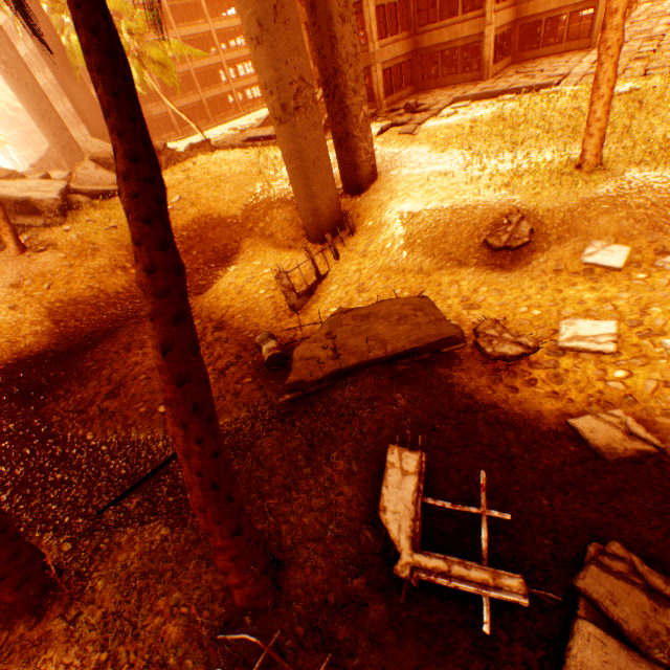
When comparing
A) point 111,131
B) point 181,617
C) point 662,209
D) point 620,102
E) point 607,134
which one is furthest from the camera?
point 620,102

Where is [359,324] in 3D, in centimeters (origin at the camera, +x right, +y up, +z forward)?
(58, 26, 793)

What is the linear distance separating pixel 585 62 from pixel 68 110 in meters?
56.3

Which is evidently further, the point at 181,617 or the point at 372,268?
the point at 372,268

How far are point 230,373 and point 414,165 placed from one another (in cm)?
1206

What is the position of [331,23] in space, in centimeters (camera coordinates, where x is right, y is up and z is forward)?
(-12, 1020, 1098)

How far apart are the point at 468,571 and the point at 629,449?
3.10 metres

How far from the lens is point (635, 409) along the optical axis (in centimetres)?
540

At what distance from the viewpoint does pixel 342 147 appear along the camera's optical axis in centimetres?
1344

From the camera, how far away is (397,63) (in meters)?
22.4

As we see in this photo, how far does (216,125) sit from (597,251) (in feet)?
141

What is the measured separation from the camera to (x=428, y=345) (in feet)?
21.3

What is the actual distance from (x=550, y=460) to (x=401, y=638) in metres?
3.18

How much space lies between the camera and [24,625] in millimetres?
3885

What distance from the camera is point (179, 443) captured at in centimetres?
285

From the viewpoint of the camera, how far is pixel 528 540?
13.4 ft

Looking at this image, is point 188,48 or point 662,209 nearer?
point 662,209

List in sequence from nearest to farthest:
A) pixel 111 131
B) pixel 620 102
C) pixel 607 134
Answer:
pixel 111 131
pixel 607 134
pixel 620 102

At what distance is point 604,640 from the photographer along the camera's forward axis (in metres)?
3.05

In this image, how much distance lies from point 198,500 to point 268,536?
128cm

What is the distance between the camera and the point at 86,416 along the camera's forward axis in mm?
8086

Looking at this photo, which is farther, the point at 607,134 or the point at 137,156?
the point at 607,134

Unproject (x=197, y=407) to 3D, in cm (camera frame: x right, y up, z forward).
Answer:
(-118, -63, 288)
